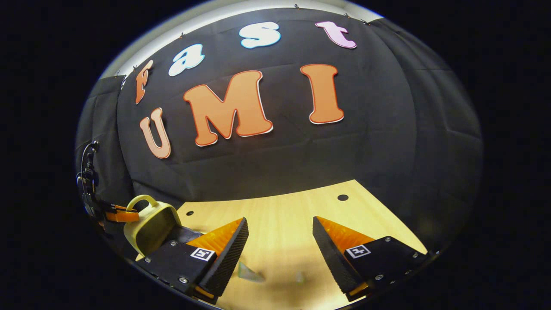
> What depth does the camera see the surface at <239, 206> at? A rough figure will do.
Roughly 67 cm.
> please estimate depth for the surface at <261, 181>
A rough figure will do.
It's about 68 cm away.
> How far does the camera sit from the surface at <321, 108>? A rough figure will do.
The depth is 51 cm.
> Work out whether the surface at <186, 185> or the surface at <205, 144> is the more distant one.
The surface at <186, 185> lies farther out.
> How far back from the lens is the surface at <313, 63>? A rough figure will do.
About 42 cm from the camera.
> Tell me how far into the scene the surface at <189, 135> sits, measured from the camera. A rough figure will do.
It's about 54 cm away.
